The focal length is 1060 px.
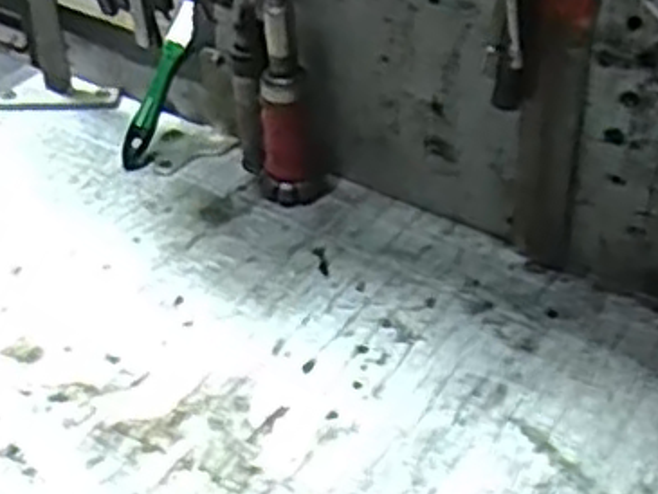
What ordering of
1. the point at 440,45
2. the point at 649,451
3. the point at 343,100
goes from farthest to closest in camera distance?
the point at 343,100
the point at 440,45
the point at 649,451

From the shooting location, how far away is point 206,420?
632mm

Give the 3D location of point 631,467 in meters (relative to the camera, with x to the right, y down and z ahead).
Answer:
(0.170, 0.124, 0.603)

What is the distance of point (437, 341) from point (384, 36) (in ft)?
0.690

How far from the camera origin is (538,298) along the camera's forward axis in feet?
2.359

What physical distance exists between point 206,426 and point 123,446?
0.050 m

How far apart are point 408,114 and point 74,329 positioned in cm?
27.5

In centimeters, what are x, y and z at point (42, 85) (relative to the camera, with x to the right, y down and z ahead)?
(-26.0, -14.6, 94.6)

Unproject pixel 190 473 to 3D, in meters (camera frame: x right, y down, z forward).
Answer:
(-0.079, 0.129, 0.602)

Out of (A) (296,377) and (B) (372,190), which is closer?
(A) (296,377)

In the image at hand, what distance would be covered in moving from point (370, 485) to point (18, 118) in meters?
0.494

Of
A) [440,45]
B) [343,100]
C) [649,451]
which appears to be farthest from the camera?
[343,100]

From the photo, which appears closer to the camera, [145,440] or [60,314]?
[145,440]

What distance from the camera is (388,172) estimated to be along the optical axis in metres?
0.797

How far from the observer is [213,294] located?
2.358 feet

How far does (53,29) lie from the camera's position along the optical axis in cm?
90.4

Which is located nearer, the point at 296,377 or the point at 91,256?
the point at 296,377

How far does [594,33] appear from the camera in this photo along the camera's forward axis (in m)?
0.633

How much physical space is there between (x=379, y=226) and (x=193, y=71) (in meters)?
0.217

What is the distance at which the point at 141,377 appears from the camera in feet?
2.174

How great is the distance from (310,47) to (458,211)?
16.1 cm

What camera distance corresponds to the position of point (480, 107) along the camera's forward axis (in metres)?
0.715

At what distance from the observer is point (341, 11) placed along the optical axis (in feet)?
2.409
